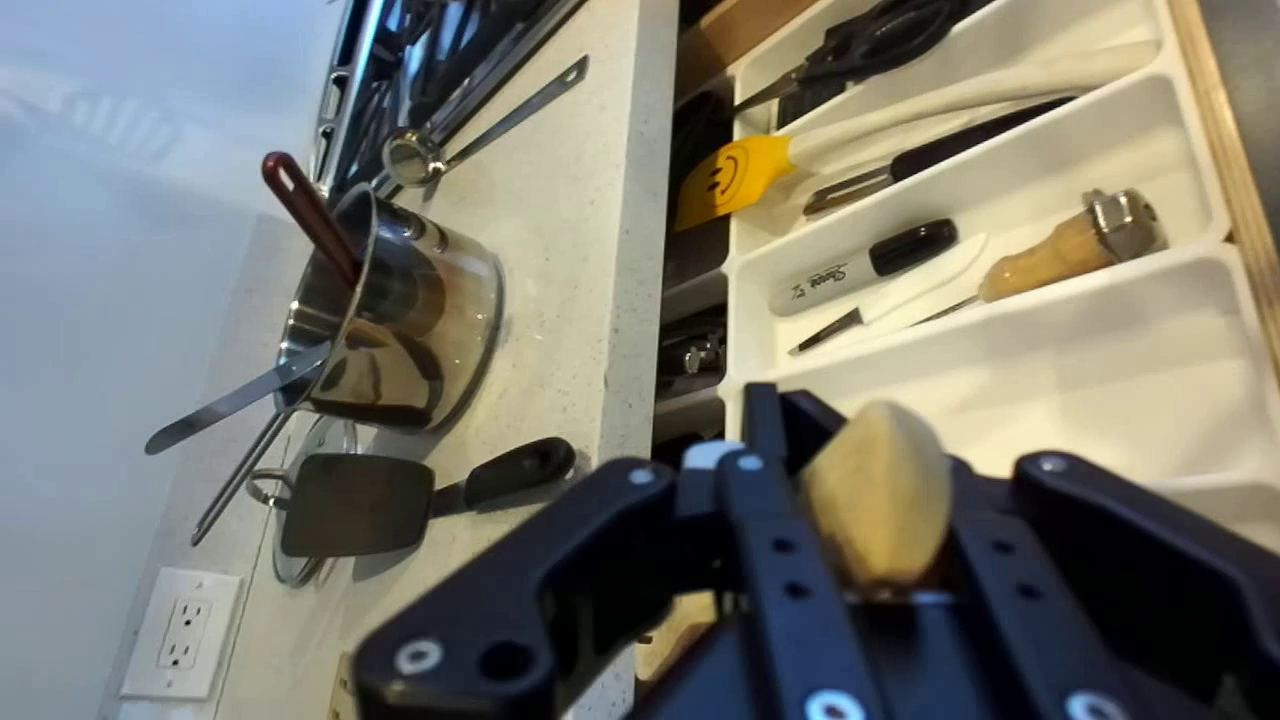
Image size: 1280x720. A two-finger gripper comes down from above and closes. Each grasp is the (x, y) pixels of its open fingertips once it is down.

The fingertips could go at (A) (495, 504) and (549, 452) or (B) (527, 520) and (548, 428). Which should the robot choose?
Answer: B

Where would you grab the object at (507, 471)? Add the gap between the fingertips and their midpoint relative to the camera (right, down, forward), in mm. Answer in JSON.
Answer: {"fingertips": [[517, 520], [529, 437]], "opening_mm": 49, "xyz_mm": [-71, 67, 426]}

